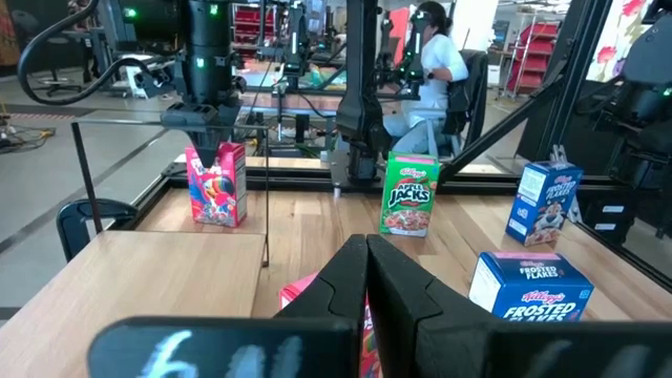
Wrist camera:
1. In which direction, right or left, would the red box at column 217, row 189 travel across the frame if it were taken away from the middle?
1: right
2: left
2
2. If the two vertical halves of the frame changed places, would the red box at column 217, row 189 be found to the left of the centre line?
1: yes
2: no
2
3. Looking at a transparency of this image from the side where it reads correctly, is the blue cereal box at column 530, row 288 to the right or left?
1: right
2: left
1
